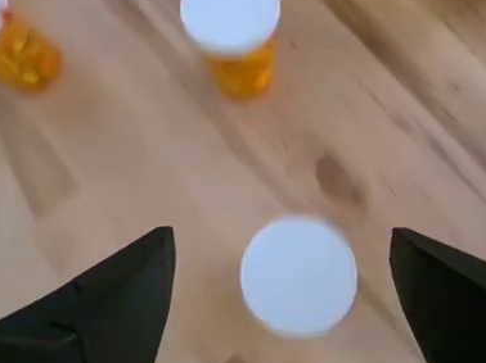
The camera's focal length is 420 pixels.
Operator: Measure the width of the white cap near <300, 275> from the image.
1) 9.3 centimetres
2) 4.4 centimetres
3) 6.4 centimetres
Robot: 2
